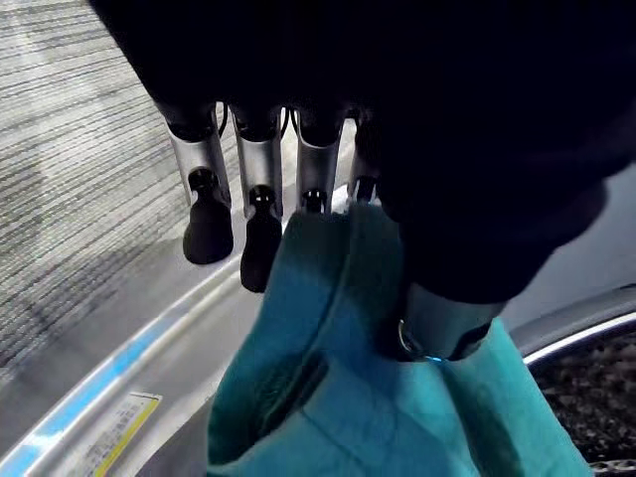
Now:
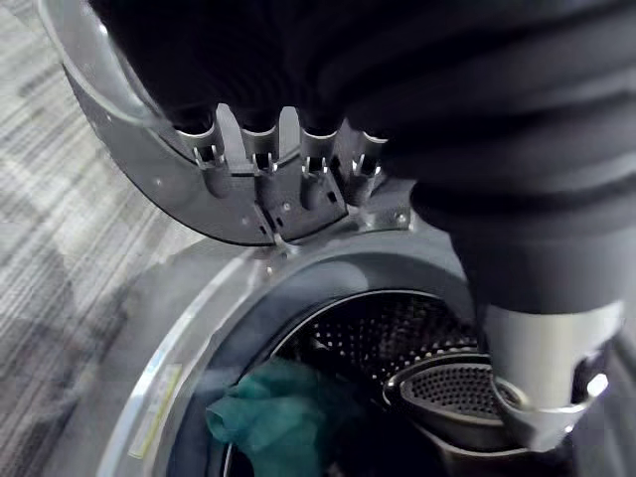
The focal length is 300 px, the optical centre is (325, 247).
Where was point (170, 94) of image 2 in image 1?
on the gripper
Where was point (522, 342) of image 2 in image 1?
on the gripper
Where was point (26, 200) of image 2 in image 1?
out of view
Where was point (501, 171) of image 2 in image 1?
on the gripper
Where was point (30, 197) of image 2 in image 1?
out of view
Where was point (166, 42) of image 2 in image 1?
on the gripper
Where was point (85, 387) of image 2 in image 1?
out of view
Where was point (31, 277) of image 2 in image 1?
out of view
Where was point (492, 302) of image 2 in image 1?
on the gripper
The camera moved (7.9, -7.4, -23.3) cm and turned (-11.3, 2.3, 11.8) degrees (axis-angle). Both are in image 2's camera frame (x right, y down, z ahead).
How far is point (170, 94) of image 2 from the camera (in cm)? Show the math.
Match in image 1: it moves with the camera, so can't triangulate
Depth ≈ 9.2 cm
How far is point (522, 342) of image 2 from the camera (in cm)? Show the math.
Match in image 1: it moves with the camera, so can't triangulate
Depth ≈ 6.0 cm
